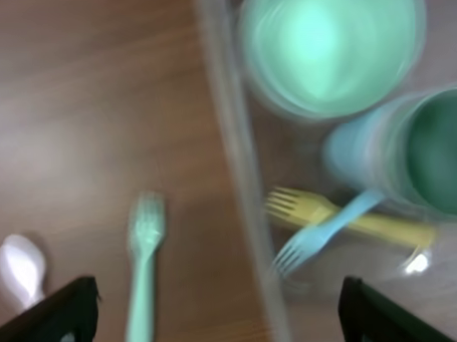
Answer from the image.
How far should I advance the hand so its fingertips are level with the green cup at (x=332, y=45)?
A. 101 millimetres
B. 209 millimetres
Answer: B.
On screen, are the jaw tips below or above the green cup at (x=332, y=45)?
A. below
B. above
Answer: A.
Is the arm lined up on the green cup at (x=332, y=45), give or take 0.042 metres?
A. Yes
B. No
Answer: B.
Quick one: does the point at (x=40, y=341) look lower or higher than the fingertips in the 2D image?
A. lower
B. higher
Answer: A.
